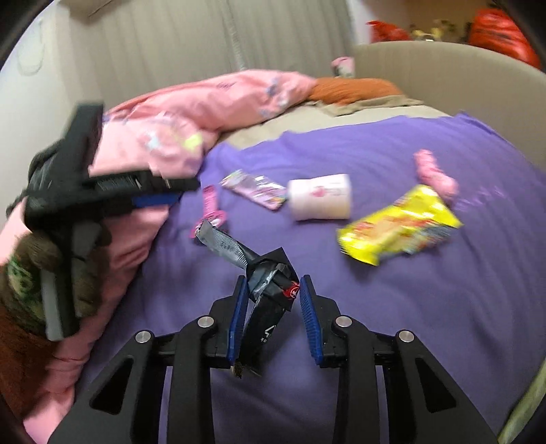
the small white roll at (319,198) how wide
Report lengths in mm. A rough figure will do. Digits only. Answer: 47
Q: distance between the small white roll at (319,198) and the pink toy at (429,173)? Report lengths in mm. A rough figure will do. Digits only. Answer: 176
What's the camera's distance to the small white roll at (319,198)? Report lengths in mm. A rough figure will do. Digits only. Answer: 223
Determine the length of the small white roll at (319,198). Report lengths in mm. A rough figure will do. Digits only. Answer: 69
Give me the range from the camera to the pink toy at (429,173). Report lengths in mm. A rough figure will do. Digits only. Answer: 230
